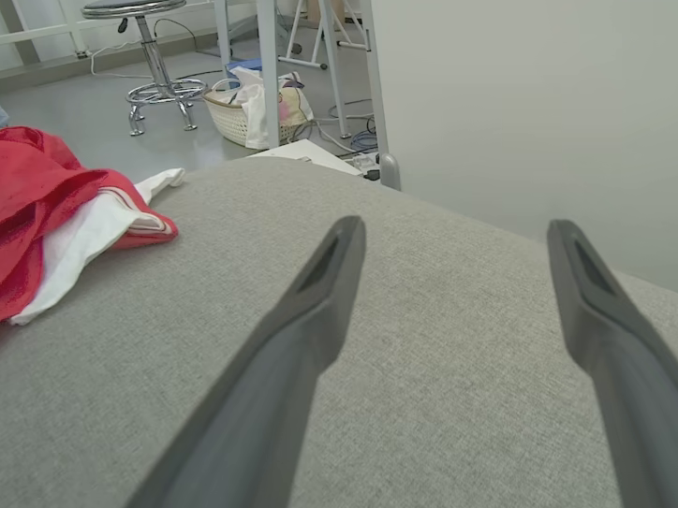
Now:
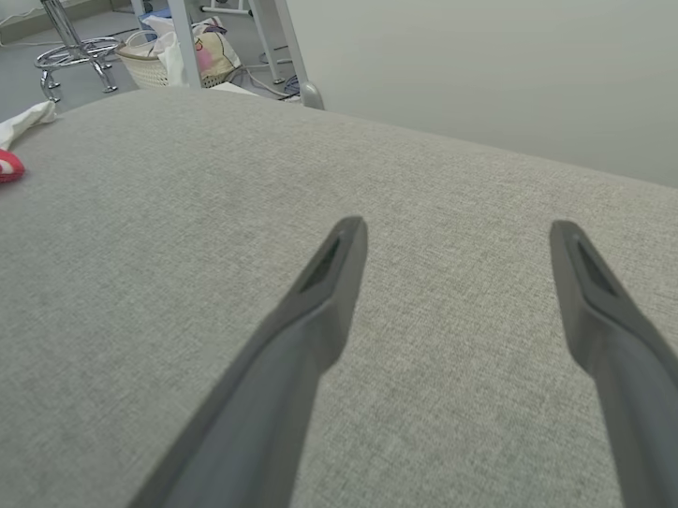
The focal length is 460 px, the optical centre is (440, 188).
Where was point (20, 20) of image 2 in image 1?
[112, 52]
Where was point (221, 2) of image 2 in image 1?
[295, 53]
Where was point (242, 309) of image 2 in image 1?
[391, 419]
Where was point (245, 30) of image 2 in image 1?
[318, 83]
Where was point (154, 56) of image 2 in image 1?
[237, 104]
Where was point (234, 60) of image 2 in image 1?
[308, 114]
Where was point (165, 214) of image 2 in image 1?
hidden
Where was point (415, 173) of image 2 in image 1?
[526, 290]
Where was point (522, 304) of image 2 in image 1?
hidden
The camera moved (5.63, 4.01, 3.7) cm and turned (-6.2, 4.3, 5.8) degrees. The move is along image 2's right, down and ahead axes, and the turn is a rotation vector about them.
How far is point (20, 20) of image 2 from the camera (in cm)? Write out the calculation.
Match in image 1: (112, 52)
Lens distortion: too large to triangulate
Depth by eye ≈ 236.0 cm
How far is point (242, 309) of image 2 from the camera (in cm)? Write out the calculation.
Match in image 1: (391, 419)
Lens distortion: small
Without the rotation = (391, 419) rotated by (6.2, -4.3, -5.8) degrees = (379, 367)
Parallax in x = 379 - 242 = 137 px
Pixels from centre = 379 - 440 = -61 px
Depth = (focal length * move right - pixels from centre * move ahead) / parallax = (460 * 5.63 - (-61) * 3.7) / 137 = (2589.8 - (-225.7)) / 137 = 2815.5 / 137 = 20.6 cm
